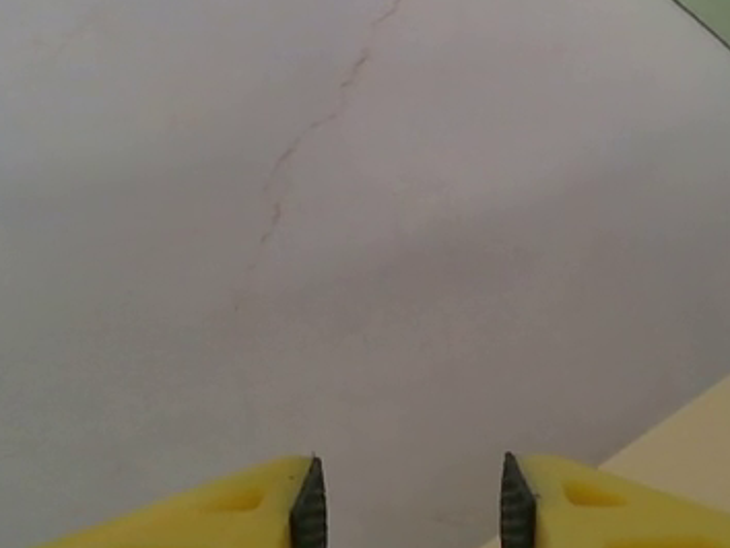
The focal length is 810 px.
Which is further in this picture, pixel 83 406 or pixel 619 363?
pixel 619 363

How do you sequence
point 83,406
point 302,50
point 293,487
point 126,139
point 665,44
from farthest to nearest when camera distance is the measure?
point 665,44 → point 302,50 → point 126,139 → point 83,406 → point 293,487

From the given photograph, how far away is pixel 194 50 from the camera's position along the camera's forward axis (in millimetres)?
256

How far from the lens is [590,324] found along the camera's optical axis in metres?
0.248

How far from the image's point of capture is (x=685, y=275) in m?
0.261

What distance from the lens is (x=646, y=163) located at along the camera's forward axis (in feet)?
0.897

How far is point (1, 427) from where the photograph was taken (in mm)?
208

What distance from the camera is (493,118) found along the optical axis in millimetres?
268

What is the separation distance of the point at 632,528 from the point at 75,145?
0.206m

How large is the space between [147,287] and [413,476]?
8.9 centimetres

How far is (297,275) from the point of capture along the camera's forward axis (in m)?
0.236

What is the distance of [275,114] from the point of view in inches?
9.98

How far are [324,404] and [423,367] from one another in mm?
30

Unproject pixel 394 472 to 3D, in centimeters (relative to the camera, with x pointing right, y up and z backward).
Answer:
(0.8, -5.3, -22.2)

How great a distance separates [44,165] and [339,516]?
0.127 meters

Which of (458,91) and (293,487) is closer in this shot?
(293,487)

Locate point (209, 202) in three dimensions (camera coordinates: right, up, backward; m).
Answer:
(-0.045, 0.021, -0.239)

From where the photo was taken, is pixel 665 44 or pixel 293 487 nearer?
pixel 293 487

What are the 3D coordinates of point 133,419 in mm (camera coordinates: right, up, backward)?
(-59, -37, -214)

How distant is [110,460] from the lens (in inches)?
8.27

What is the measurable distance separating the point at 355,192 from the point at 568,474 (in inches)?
6.77

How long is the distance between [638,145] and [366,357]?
0.125 m

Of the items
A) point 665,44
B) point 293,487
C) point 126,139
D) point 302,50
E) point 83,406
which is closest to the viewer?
point 293,487
